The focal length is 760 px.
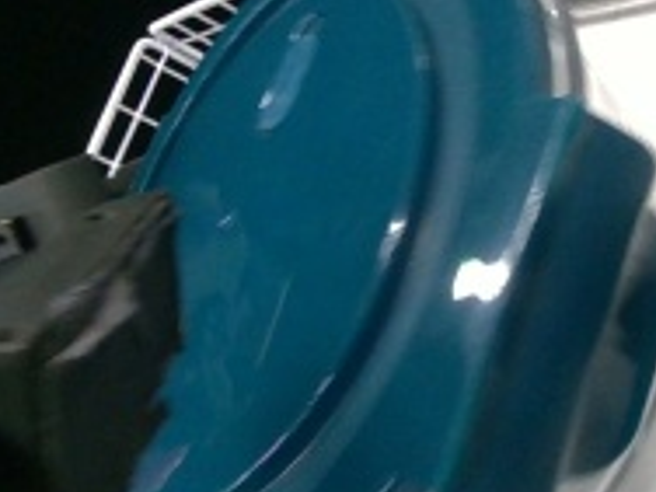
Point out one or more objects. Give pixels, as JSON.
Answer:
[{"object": "lid", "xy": [357, 228]}]

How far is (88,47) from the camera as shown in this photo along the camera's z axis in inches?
46.29

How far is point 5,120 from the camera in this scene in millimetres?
1134

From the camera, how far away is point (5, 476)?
75 millimetres

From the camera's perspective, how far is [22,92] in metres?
1.137
